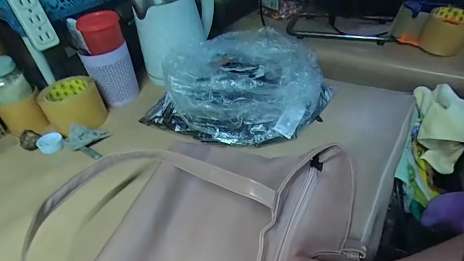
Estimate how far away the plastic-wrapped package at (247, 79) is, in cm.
56.4
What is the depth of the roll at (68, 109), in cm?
61.1
